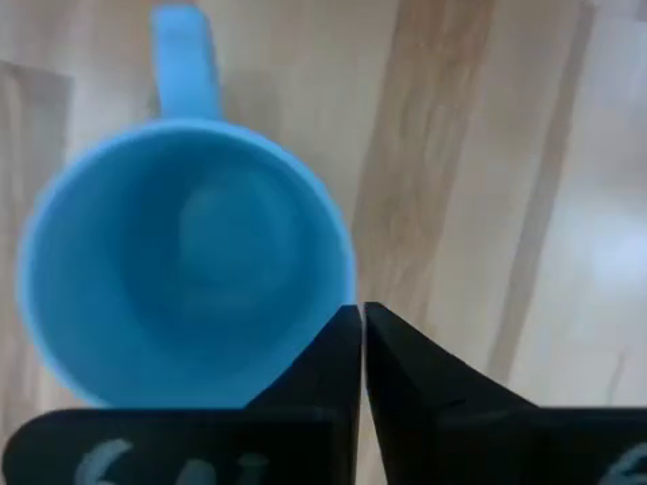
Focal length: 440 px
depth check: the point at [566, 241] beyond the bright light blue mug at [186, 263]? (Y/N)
Y

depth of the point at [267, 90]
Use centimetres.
Maybe 19.4 centimetres.

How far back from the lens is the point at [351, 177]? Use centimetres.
Roughly 20.6 centimetres from the viewpoint.

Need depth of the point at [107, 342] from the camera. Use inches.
5.2 inches from the camera.

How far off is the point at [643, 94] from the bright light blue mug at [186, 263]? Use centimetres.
Roughly 24.2 centimetres.

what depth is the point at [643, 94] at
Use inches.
I'd say 8.9 inches.

